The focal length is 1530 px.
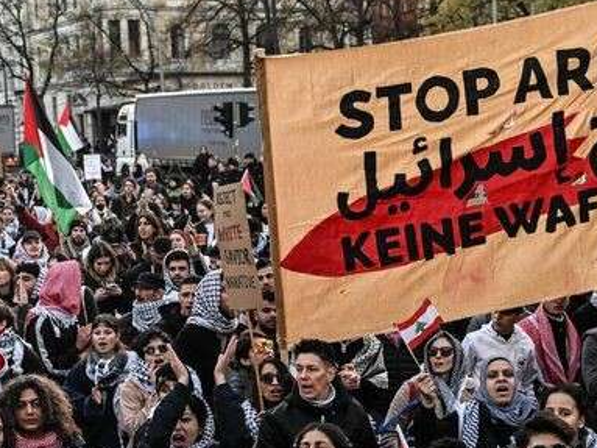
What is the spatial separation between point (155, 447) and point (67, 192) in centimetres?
808

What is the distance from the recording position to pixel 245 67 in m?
73.3

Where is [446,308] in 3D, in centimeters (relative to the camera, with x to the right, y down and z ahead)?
(56, 32, 576)

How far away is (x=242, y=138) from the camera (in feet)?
168

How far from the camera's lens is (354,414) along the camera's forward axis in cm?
684

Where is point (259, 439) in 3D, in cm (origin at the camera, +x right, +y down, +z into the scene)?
(-17, 93, 660)

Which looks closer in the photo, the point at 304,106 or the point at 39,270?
the point at 304,106

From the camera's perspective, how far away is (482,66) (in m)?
5.97

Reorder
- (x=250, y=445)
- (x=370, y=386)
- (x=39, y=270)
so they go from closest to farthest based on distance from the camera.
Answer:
1. (x=250, y=445)
2. (x=370, y=386)
3. (x=39, y=270)

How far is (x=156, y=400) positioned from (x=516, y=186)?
8.12 ft

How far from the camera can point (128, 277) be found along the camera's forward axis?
14.4m

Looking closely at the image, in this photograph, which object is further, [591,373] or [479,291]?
[591,373]

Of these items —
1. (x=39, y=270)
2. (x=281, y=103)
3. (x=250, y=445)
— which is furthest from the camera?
(x=39, y=270)

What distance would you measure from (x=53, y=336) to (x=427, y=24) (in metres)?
39.4

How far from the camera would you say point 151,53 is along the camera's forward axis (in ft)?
260

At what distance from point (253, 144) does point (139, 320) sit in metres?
41.7

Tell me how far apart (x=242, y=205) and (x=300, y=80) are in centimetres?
423

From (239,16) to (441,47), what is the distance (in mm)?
56687

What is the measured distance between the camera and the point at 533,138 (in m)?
6.02

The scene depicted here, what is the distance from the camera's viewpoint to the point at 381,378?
8967mm

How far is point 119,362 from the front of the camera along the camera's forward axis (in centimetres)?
888

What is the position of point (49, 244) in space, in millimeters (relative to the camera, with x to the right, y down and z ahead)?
(-2697, 224, 16663)
